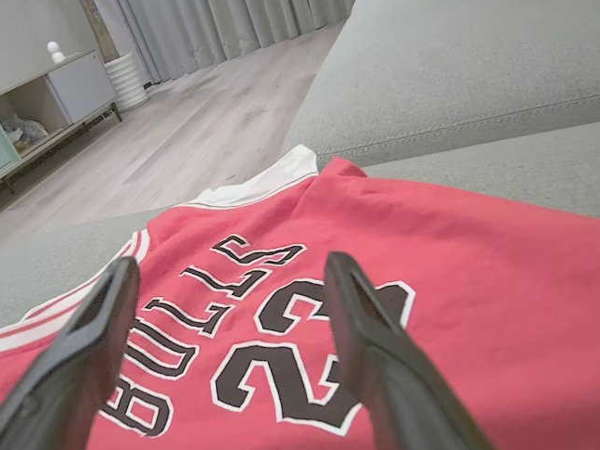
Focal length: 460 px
lens-to-surface at (x=282, y=359) distance (m): 0.2
the white pot seen at (x=123, y=80) z distance from camera (m): 3.2
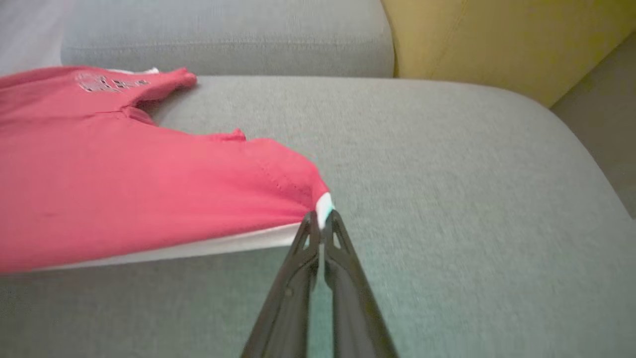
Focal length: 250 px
lens-to-backrest seen at (x=224, y=34) distance (m): 0.4
the surface at (x=227, y=84) z distance from camera (m): 0.3
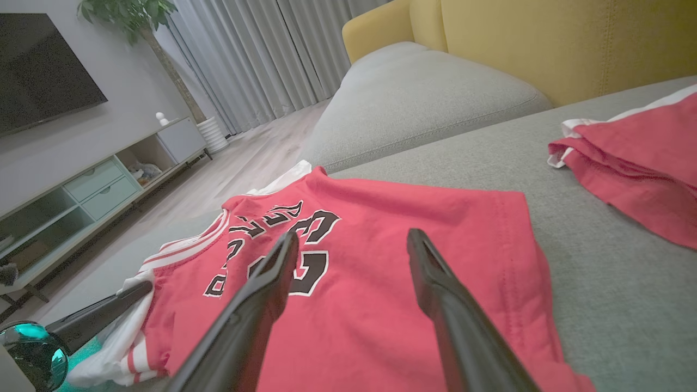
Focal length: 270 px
lens-to-yellow backrest seen at (x=544, y=43) distance (m): 0.5
the surface at (x=164, y=131) z distance from camera (m): 2.4
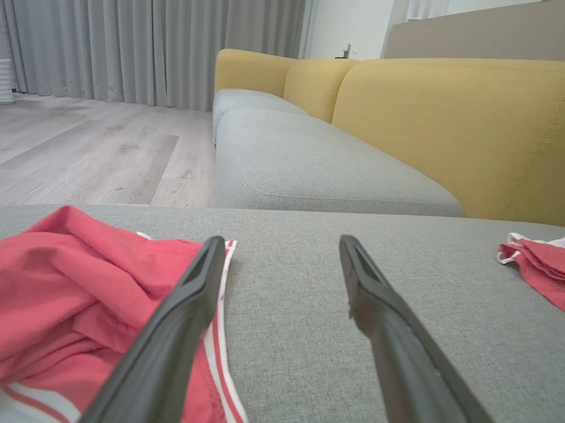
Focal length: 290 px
lens-to-surface at (x=195, y=235) distance (m): 0.3
the surface at (x=148, y=130) z distance from camera (m): 2.2
